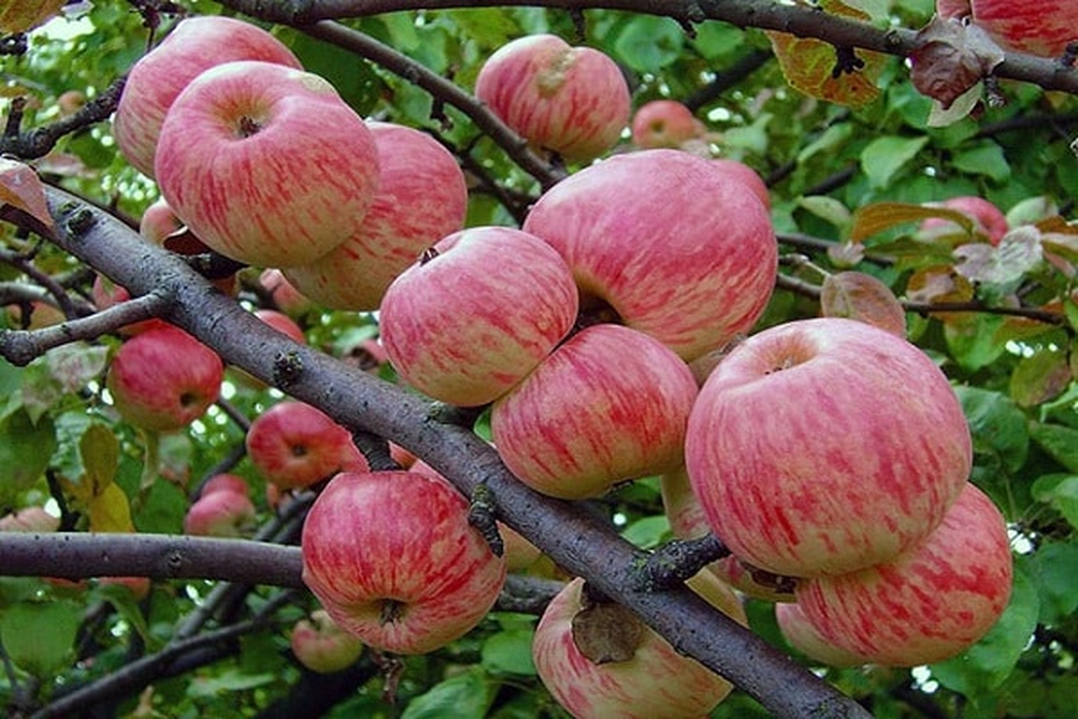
* **distance camera to the green leaf @ 994,646:** 74.8 cm
* **the ripe apple @ 825,448 width, estimated:** 7.6 cm
* **the ripe apple @ 825,448 camera range:** 53.3 cm
